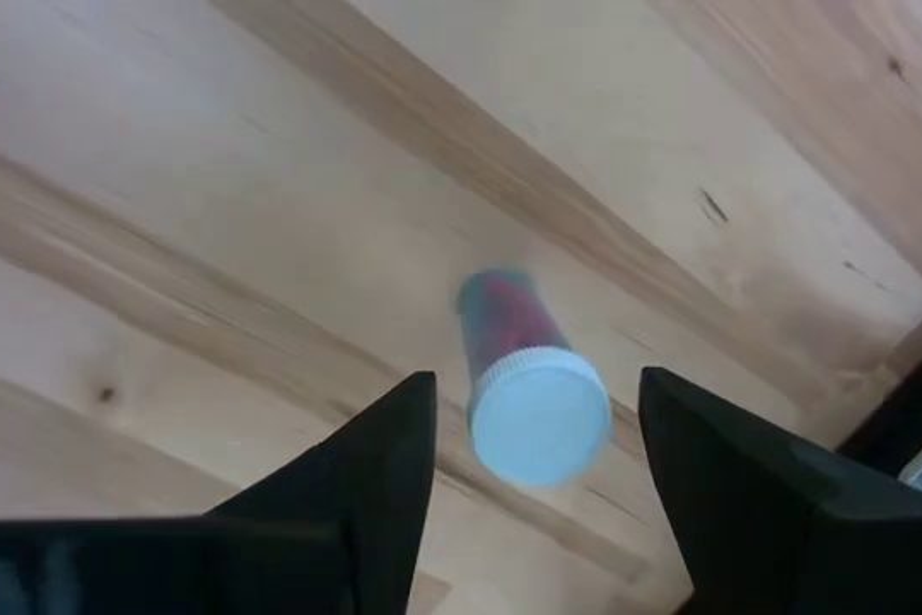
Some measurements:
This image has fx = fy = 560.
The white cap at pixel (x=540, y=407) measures 2.4 centimetres across.
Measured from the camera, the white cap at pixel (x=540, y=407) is 9.2 centimetres away.
